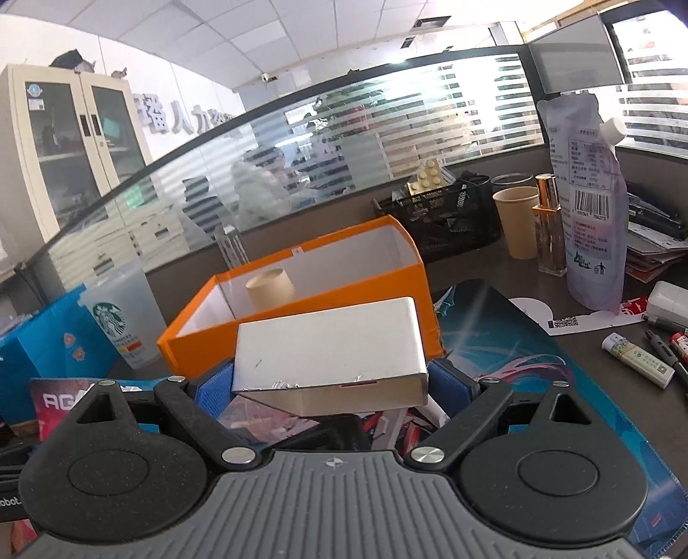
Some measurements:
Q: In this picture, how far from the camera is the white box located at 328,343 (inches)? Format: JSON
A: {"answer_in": 4.7}
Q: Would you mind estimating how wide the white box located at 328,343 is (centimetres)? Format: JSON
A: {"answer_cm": 4.1}
